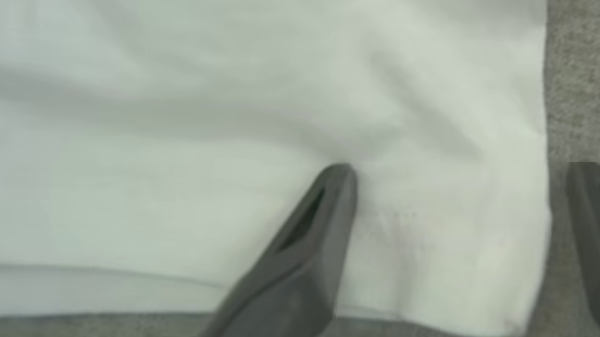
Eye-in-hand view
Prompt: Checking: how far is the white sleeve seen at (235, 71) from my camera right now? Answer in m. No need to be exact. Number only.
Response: 0.10

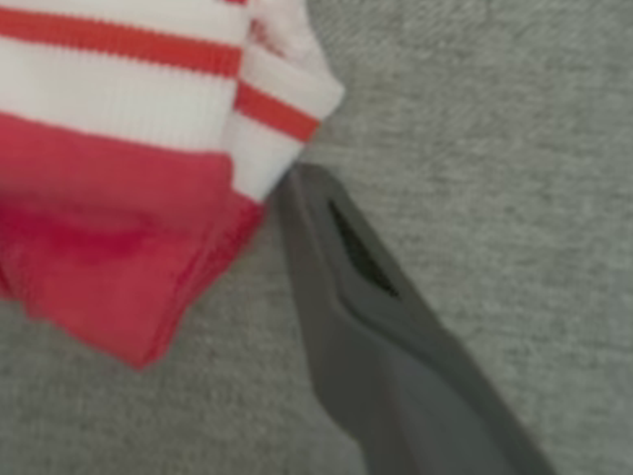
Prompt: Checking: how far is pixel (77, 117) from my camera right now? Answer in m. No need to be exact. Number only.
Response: 0.09

